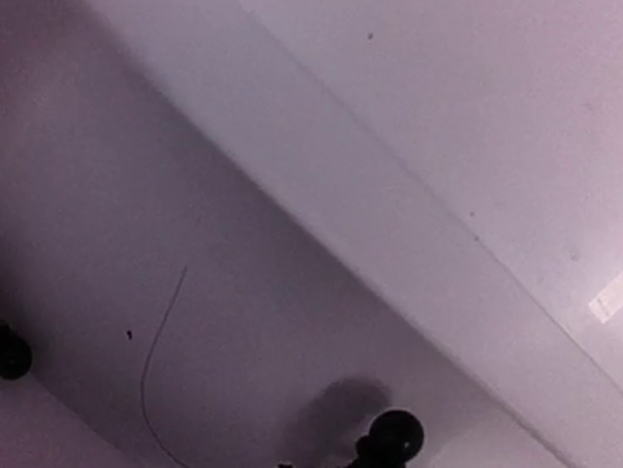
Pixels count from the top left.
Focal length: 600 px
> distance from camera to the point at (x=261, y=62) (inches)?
Roughly 3.0 inches.
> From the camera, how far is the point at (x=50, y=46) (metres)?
Roughly 0.082 metres.
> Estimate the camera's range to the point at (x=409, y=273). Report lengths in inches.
Roughly 3.3 inches.
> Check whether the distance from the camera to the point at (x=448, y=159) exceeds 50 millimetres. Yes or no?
Yes.
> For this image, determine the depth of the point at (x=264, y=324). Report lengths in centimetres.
Roughly 9.3 centimetres.
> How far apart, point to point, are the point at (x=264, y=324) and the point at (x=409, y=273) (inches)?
Roughly 0.9 inches.
